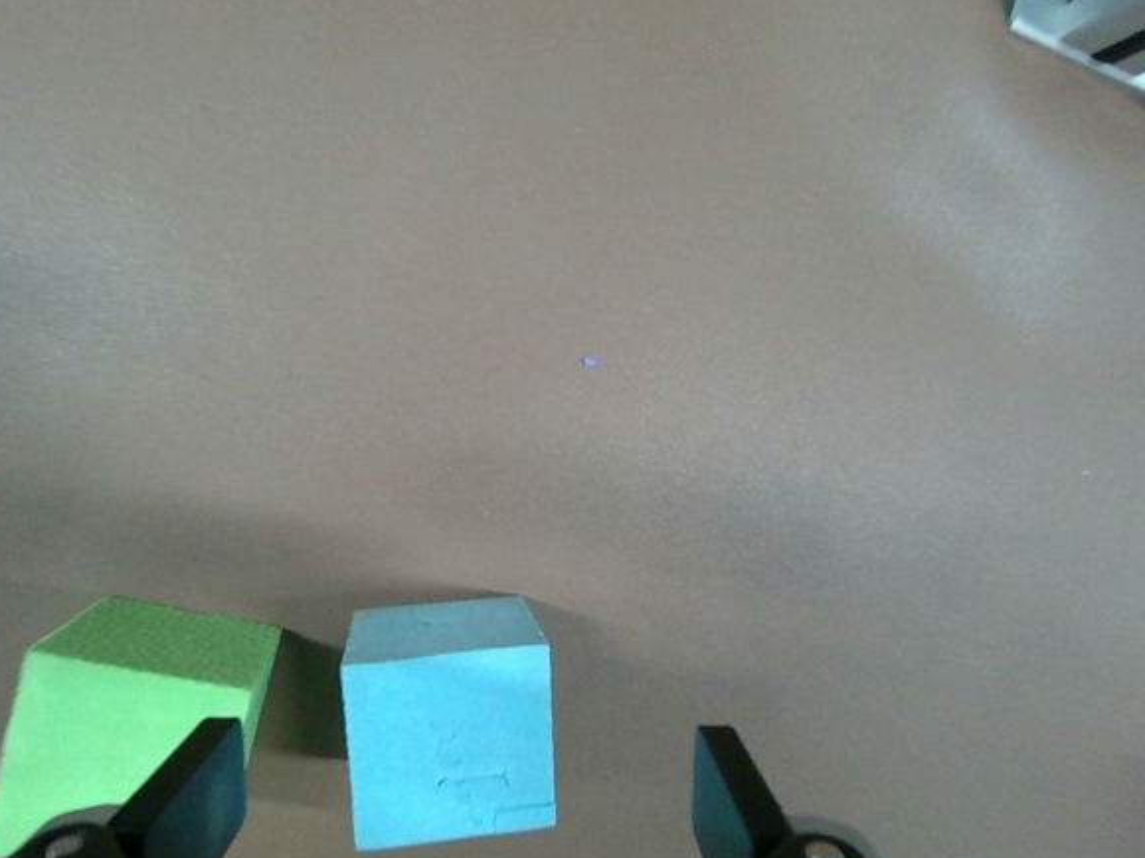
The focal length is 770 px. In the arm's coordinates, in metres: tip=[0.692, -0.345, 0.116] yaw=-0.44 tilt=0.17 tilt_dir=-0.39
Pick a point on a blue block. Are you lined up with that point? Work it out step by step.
Blue block: pixel (443, 683)
Going straight down, the gripper lands at: (449, 671)
Offset right in the image ≈ -0.002 m
Offset up in the image ≈ -0.003 m
Image right, in the arm's axes = (cos(yaw), sin(yaw)) = (cos(-0.44), sin(-0.44)) = (0.905, -0.426)
Image up, in the arm's axes = (-sin(yaw), cos(yaw)) = (0.426, 0.905)
Move = offset right × image right + offset up × image up = -0.002 × (0.905, -0.426) + (-0.003) × (0.426, 0.905) = (-0.003, -0.002) m
Goal = tip + move = (0.692, -0.345) + (-0.003, -0.002) = (0.689, -0.347) m
Length of the move = √((-0.003)² + (-0.002)²) = 0.004 m
Lined up (within 0.02 m)? 0.004 < 0.02, so yes
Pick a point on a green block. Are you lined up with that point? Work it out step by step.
Green block: pixel (119, 685)
Going straight down, the gripper lands at: (449, 671)
Offset right in the image ≈ -0.091 m
Offset up in the image ≈ 0.003 m
Image right, in the arm's axes = (cos(yaw), sin(yaw)) = (cos(-0.44), sin(-0.44)) = (0.905, -0.426)
Image up, in the arm's axes = (-sin(yaw), cos(yaw)) = (0.426, 0.905)
Move = offset right × image right + offset up × image up = -0.091 × (0.905, -0.426) + 0.003 × (0.426, 0.905) = (-0.081, 0.041) m
Goal = tip + move = (0.692, -0.345) + (-0.081, 0.041) = (0.611, -0.304) m
Length of the move = √((-0.081)² + 0.041²) = 0.091 m
Lined up (within 0.02 m)? 0.091 ≥ 0.02, so no
